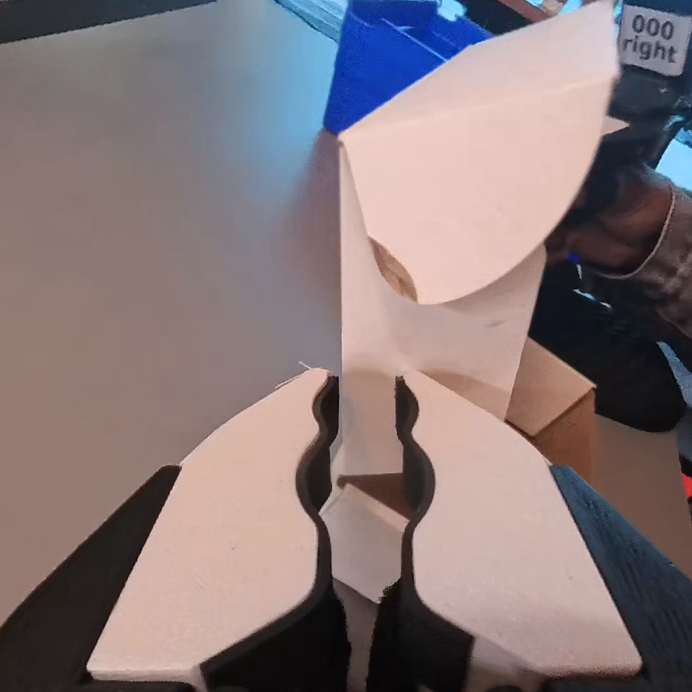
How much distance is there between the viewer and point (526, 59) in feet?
0.38

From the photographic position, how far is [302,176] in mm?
452

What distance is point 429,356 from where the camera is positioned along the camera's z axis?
0.14m

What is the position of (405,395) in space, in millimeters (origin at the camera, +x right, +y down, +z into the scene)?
(14, 12, 119)

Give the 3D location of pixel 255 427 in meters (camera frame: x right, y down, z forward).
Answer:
(-0.017, 0.017, 0.104)

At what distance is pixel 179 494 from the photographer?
8.7 cm

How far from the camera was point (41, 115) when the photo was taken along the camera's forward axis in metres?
0.38

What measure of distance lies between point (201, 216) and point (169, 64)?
221mm

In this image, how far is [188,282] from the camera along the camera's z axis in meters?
0.31

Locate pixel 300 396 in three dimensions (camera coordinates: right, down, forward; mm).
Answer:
(-9, 12, 113)

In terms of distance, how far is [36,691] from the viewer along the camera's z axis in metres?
0.06

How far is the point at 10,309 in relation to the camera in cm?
25.4

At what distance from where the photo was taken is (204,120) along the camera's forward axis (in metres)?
0.46
